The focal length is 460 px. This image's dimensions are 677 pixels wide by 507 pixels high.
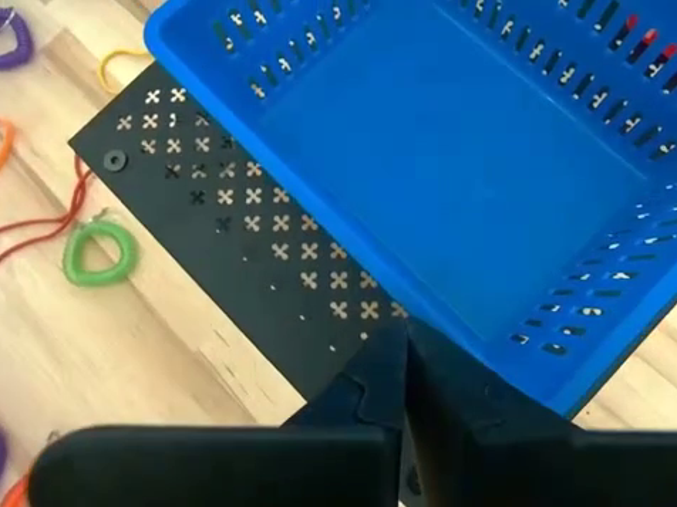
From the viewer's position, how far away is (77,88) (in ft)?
1.201

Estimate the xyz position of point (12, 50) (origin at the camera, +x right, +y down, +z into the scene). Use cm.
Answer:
(-25.7, -16.1, 37.7)

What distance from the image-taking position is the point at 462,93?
0.167 m

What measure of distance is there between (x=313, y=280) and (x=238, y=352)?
159mm

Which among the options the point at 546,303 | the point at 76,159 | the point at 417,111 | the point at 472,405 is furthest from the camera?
the point at 76,159

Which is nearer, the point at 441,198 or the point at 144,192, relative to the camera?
the point at 441,198

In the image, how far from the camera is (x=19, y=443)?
0.319m

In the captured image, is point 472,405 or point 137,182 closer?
point 472,405

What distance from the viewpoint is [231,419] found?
303mm

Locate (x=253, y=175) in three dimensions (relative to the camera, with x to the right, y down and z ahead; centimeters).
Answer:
(-3.3, -3.1, 18.5)

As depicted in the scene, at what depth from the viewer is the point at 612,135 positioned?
15.2 cm

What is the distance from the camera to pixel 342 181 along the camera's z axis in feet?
0.546

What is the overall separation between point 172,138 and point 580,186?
0.158m

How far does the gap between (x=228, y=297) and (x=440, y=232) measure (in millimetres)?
82

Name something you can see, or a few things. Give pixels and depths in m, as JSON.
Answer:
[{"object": "blue basket", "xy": [484, 168], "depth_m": 0.161}]

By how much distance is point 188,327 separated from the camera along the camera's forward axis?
1.045ft

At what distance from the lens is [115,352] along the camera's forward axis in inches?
12.69

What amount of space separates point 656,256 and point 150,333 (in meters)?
0.301
